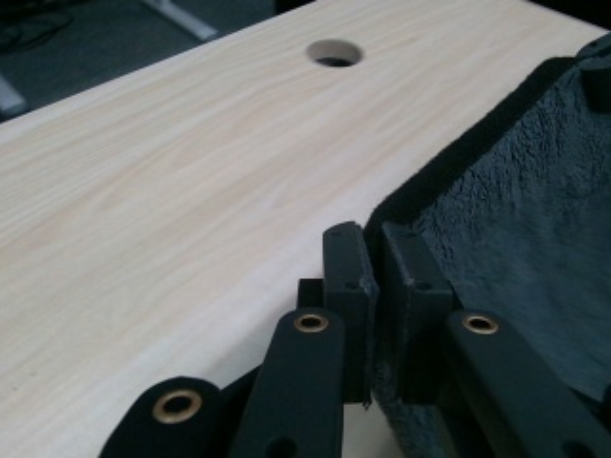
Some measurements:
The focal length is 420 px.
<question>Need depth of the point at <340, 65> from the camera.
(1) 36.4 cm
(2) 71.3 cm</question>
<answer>1</answer>
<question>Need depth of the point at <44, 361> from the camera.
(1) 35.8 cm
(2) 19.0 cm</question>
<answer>2</answer>
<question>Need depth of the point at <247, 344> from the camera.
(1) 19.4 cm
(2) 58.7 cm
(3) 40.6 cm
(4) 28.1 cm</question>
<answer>1</answer>
